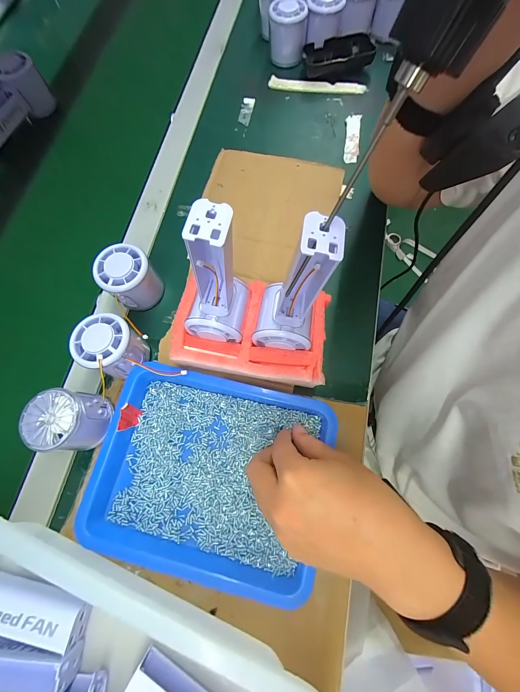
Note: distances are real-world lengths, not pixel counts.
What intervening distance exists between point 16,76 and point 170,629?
64.1 cm

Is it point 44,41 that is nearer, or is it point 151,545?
point 151,545

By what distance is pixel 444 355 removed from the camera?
278mm

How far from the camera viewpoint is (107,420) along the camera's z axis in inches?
11.24

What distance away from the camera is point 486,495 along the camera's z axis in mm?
239

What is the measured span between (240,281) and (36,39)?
76.0cm

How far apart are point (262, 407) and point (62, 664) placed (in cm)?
25.5

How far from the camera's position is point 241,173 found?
0.38 m

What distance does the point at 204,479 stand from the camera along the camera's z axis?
276 millimetres

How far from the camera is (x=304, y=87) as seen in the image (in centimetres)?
42.6

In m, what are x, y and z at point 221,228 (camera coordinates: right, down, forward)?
(-0.024, -0.072, 0.170)

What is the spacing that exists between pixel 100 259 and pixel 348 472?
309mm

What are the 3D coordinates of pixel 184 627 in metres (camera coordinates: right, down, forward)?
(-0.049, 0.183, 0.180)

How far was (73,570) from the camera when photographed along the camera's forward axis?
188 mm

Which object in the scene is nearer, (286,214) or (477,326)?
(477,326)

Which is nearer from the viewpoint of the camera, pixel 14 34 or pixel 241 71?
pixel 241 71

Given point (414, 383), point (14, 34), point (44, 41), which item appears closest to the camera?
point (414, 383)

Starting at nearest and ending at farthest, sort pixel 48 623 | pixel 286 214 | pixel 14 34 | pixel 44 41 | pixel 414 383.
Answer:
pixel 48 623 < pixel 414 383 < pixel 286 214 < pixel 14 34 < pixel 44 41

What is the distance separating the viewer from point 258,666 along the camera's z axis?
6.90 inches

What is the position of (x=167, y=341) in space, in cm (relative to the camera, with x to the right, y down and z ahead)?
(-10.8, -0.5, 32.5)

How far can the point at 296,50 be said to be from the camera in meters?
0.44

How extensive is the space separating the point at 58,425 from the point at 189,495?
0.14 meters

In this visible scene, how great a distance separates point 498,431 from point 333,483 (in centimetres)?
14.0
